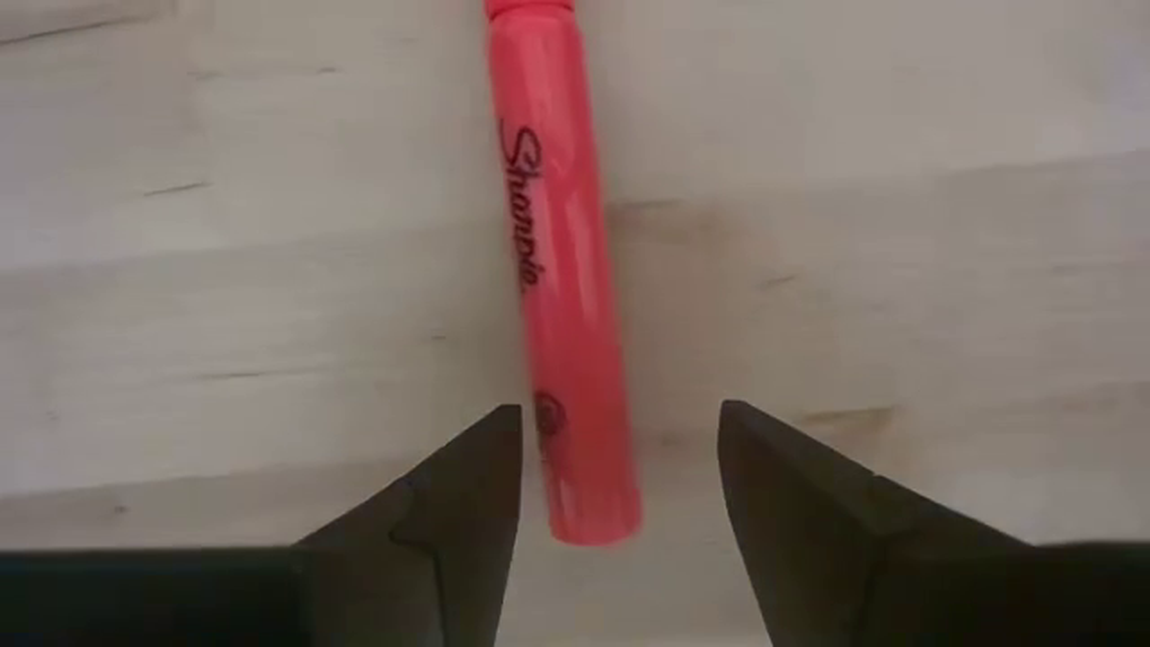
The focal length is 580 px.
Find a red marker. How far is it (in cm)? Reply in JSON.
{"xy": [536, 42], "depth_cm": 9.1}
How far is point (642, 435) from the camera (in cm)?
12.0
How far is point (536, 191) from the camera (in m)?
0.094
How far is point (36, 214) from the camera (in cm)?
11.1
